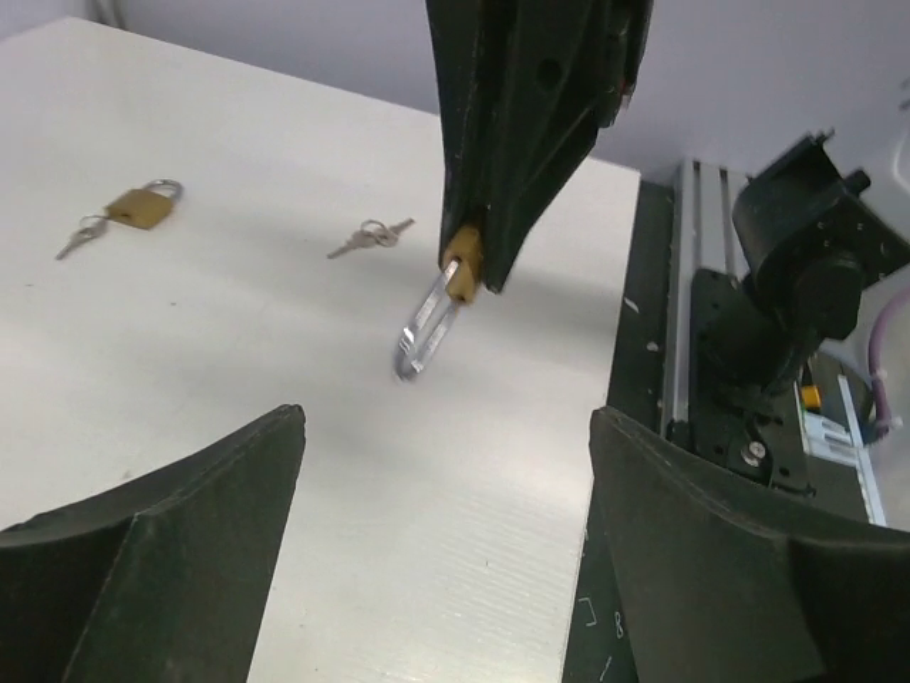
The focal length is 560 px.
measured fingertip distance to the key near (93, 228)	38.8 cm.
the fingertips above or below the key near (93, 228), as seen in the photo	Below.
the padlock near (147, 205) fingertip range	38.1 cm.
